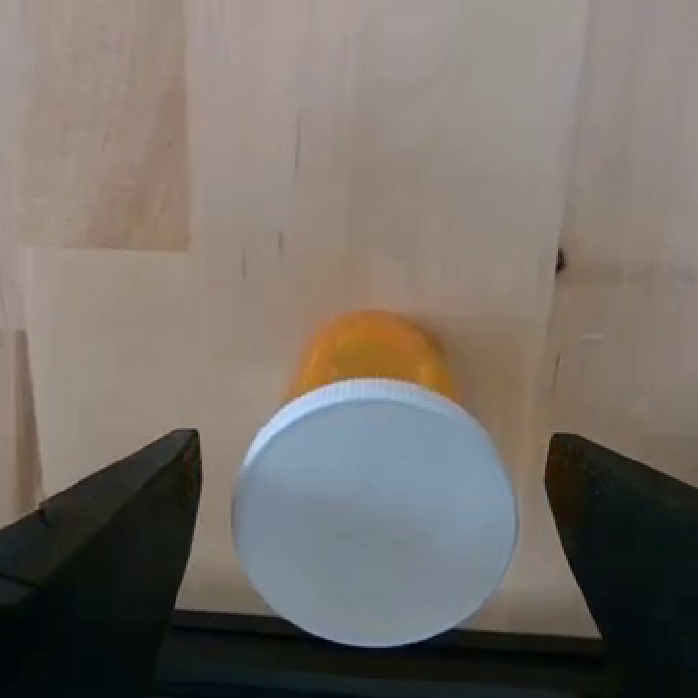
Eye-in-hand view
i wonder if the white cap is wider than 7.1 cm
Reply YES or NO.
NO
